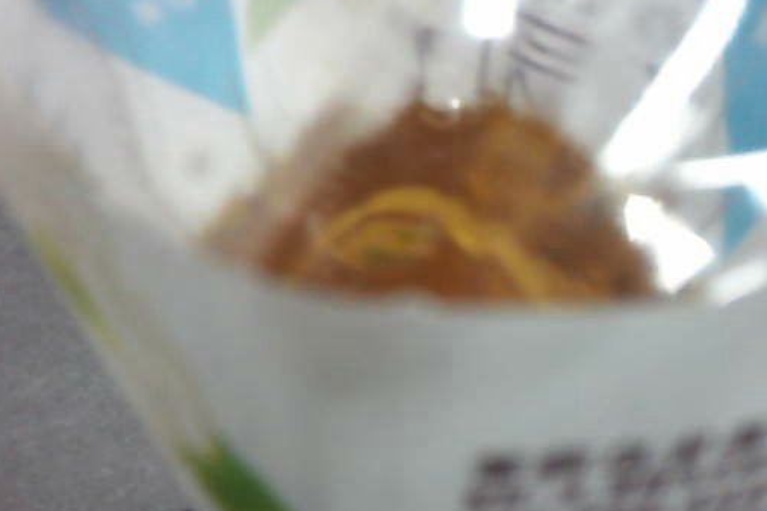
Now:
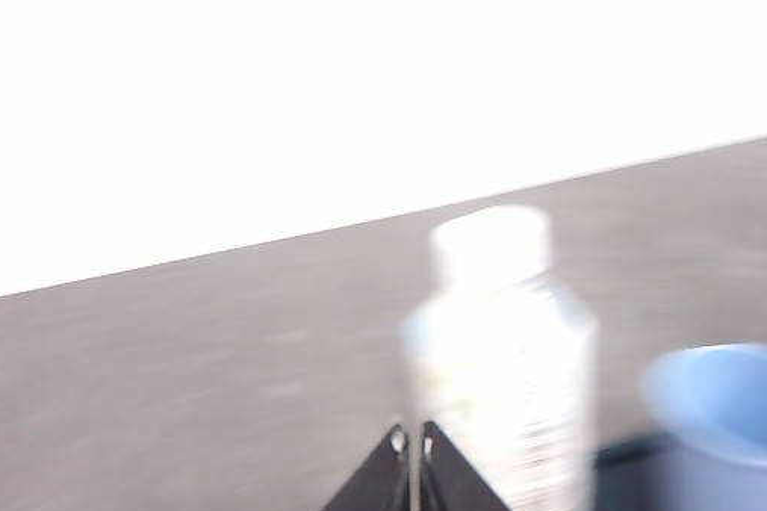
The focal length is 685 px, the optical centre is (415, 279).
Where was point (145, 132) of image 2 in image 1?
out of view
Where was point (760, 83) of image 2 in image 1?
out of view
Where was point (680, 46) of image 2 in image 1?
out of view
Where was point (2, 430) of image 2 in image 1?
out of view
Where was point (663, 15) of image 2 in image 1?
out of view
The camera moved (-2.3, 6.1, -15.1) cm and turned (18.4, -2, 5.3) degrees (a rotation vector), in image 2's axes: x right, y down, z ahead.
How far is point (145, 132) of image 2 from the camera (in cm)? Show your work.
Same point in image 1: out of view, so can't triangulate
Estimated depth ≈ 64.8 cm
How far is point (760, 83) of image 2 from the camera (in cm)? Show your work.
Same point in image 1: out of view, so can't triangulate
Estimated depth ≈ 84.2 cm
